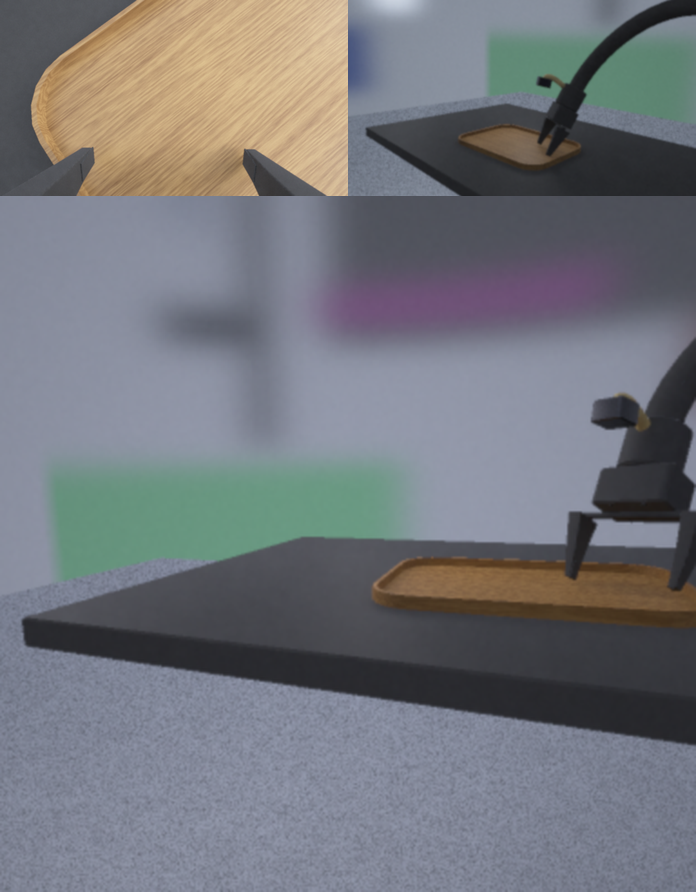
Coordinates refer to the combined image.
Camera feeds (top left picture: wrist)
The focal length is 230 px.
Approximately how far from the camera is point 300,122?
6.43 inches

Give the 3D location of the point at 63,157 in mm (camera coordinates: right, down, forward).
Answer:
(-81, 43, 164)

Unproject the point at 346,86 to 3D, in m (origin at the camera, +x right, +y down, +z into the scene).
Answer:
(0.129, -0.009, 0.168)

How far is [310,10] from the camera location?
183mm

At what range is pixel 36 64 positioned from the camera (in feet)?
0.614

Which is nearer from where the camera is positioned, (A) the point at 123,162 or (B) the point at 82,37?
(A) the point at 123,162

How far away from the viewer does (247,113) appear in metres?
0.167

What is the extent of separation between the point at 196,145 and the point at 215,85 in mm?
47

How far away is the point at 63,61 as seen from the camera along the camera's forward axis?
0.571ft

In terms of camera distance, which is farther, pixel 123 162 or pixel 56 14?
pixel 56 14

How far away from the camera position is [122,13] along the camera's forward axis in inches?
7.01

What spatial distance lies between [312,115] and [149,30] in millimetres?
141

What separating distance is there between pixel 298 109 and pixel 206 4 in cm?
11.1

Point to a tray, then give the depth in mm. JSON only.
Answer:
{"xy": [202, 97], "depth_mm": 171}

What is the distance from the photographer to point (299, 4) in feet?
0.605

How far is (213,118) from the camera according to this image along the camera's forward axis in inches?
6.57

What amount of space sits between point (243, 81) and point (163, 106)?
0.065m
